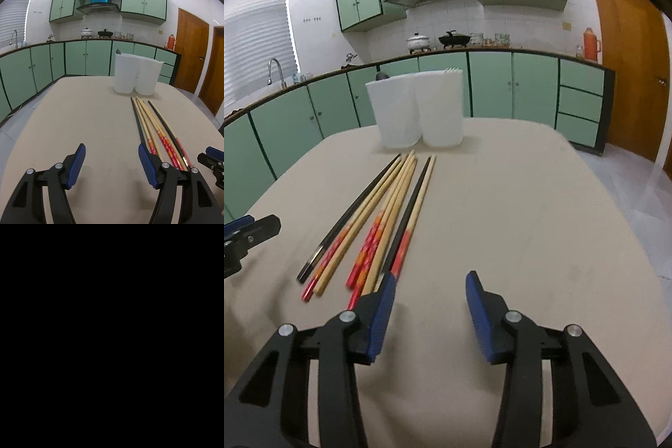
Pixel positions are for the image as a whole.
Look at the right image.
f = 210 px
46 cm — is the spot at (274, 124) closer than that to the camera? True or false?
false
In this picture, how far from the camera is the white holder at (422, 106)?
around 28.1 cm
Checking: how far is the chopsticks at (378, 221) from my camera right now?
around 19.6 cm
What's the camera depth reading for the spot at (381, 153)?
around 32.6 cm
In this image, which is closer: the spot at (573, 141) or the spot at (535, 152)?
the spot at (535, 152)
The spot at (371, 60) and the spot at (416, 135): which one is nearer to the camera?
the spot at (416, 135)
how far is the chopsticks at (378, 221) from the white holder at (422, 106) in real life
around 19.6 cm
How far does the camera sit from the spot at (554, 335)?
around 7.2 cm
